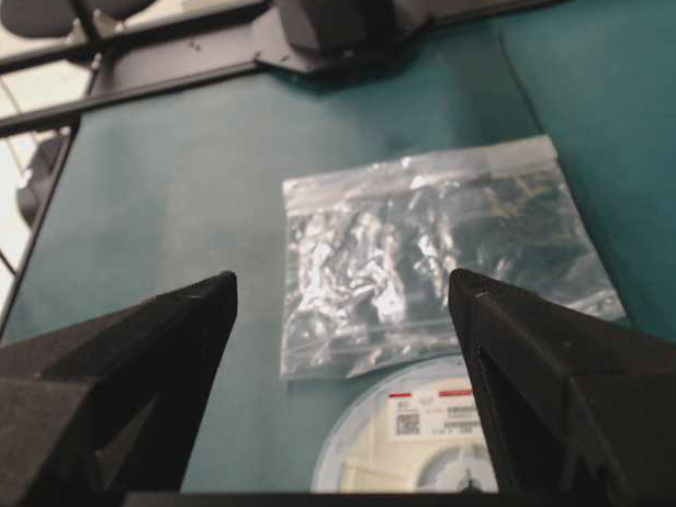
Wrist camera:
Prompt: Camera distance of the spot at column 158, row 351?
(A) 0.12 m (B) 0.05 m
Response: A

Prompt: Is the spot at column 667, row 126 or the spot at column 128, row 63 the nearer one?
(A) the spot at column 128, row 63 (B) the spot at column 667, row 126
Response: B

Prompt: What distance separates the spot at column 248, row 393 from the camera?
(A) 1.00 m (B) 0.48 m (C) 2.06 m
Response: B

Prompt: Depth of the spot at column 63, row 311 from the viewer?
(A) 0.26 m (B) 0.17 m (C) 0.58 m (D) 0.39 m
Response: C

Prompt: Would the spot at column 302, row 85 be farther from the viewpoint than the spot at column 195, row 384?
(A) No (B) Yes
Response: B

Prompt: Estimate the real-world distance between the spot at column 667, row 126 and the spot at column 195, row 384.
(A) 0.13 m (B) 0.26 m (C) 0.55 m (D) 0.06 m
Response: C

